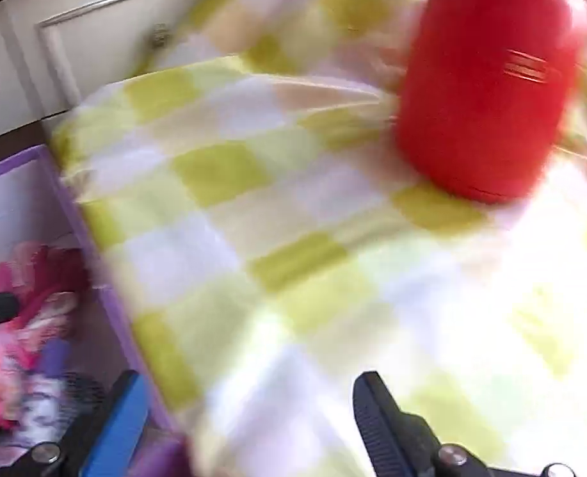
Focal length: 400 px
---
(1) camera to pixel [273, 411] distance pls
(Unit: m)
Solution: 0.166 m
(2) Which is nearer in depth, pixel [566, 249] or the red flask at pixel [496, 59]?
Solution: The red flask at pixel [496, 59]
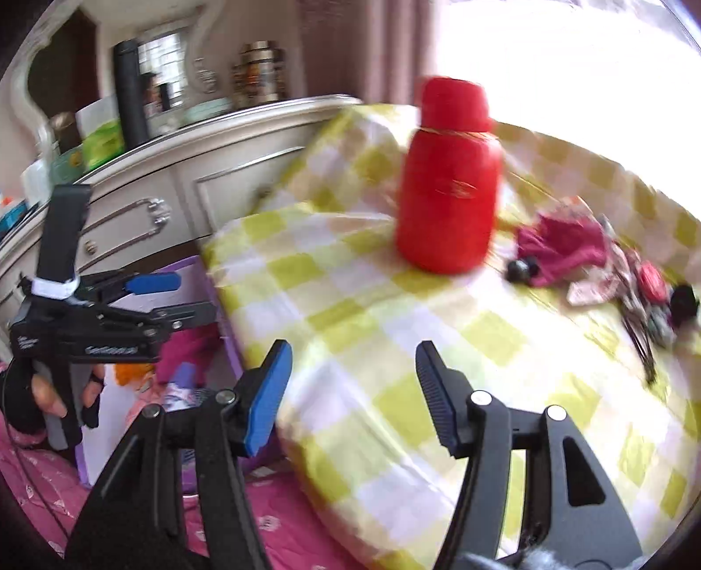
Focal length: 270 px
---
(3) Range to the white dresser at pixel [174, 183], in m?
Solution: 0.372 m
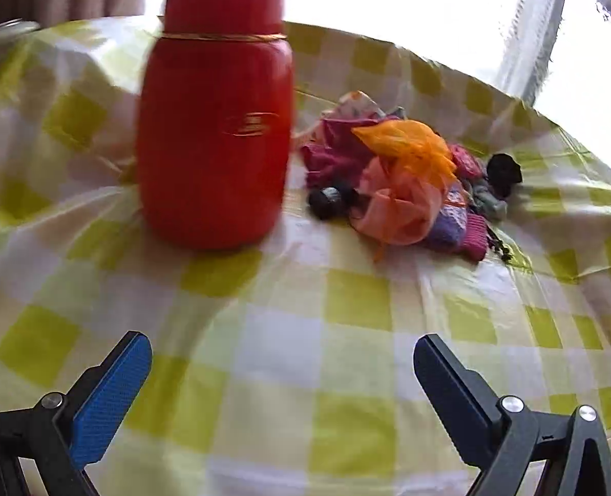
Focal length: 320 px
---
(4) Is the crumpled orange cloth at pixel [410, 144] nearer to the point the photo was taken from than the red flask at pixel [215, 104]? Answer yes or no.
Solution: No
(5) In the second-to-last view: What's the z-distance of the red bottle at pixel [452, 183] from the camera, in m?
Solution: 0.254 m
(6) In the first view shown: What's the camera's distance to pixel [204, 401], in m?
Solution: 0.163 m
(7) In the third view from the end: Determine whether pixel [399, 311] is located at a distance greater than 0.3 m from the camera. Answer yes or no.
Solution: No
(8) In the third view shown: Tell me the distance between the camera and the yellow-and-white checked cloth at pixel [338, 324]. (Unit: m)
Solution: 0.230 m
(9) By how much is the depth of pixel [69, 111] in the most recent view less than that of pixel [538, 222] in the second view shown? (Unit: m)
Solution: 0.098 m
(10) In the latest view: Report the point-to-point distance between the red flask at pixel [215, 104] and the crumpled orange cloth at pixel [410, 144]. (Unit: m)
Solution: 0.174 m
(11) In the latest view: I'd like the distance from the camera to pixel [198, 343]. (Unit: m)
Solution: 0.193 m
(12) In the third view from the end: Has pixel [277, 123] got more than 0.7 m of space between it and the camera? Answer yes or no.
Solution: No
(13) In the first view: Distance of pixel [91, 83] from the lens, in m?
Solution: 0.356 m
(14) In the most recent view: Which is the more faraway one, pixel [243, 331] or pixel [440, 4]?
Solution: Pixel [440, 4]
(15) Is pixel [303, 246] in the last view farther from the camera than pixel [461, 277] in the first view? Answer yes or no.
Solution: Yes
